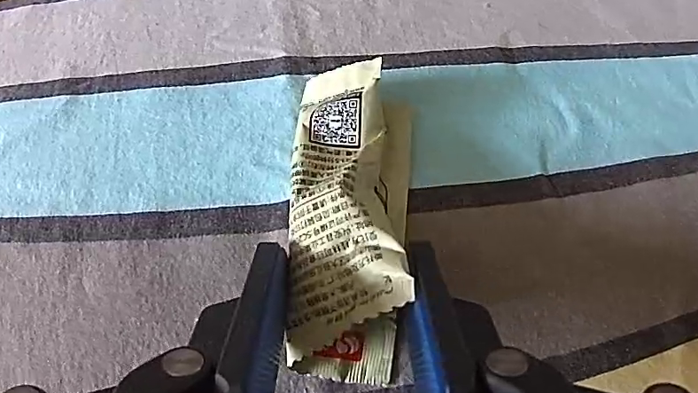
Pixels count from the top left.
the pale wrapper at (345,207) how wide
No need to be exact. -> Roughly 1 in
distance from camera to the pale wrapper at (345,207)? No need to be exact. -> Roughly 5 in
what's the real distance the worktop at (89,29) to the pale wrapper at (345,207)
No need to be exact. -> Roughly 5 in
